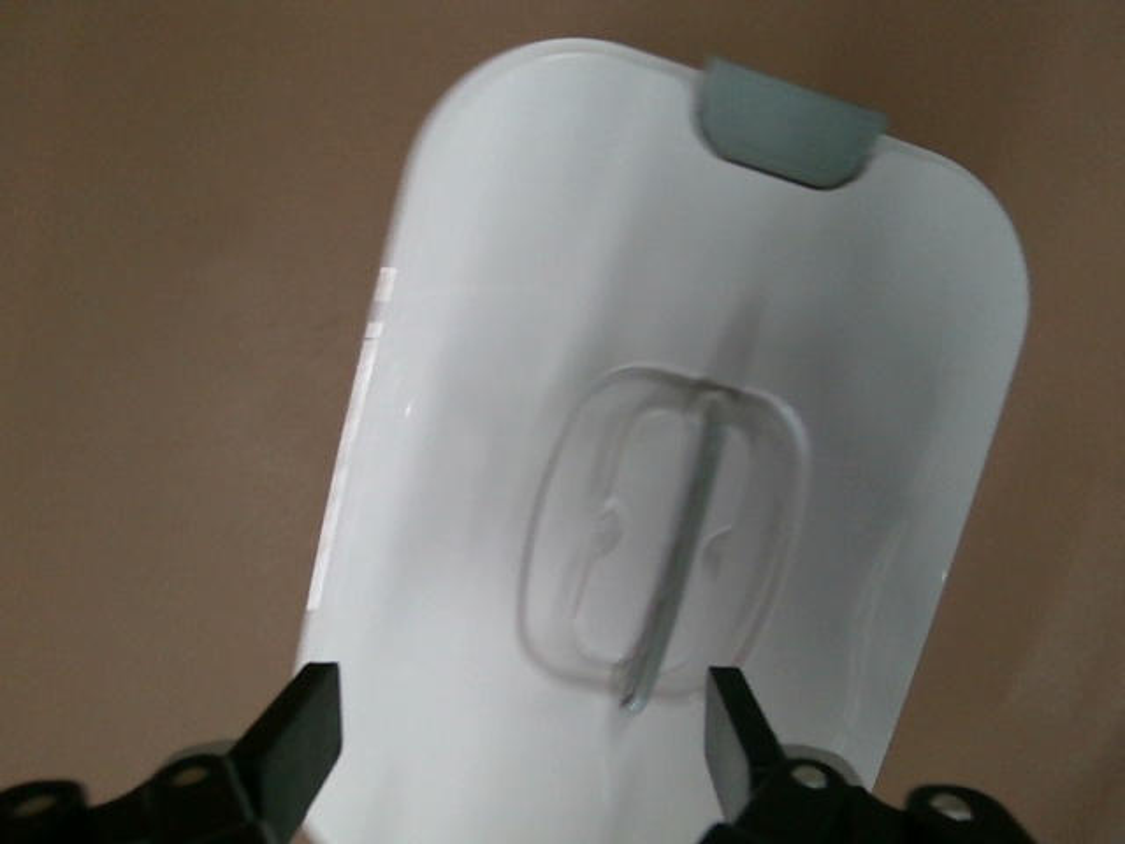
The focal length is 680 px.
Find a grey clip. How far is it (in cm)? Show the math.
Pixel: (767, 123)
Endpoints: (702, 102), (867, 157)
Size in the image = √((867 − 702)² + (157 − 102)²) = 174 px
Actual size ≈ 6.6 cm
Depth = focal length × actual size / size in the image = 680 × 6.6 / 174 = 25.8 cm
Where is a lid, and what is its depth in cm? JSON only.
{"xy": [677, 400], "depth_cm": 26.3}
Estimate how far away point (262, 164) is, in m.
0.341
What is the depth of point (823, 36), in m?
0.356
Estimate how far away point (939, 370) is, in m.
0.273
